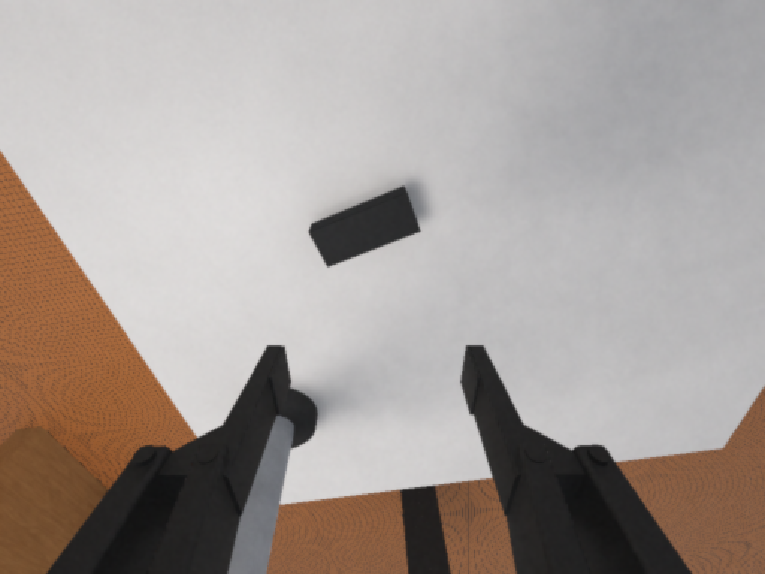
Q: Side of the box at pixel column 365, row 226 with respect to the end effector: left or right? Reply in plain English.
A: The box at pixel column 365, row 226 lies to the gripper's left.
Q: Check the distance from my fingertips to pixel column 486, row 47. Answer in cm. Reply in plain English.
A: The distance separating pixel column 486, row 47 from the fingertips is 22.0 centimeters.
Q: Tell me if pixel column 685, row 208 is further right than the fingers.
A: yes
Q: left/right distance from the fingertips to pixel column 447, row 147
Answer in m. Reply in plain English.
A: The horizontal offset in the image from the tool tip to pixel column 447, row 147 is 0.051 meters right.
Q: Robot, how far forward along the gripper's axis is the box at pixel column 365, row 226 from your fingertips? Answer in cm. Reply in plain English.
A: Moving straight along its axis, the tool tip reaches the level of the box at pixel column 365, row 226 after 15.1 centimeters.
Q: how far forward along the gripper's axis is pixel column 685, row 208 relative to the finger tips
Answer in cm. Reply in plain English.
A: For the fingertips to be even with pixel column 685, row 208, the arm must advance 18.5 centimeters.
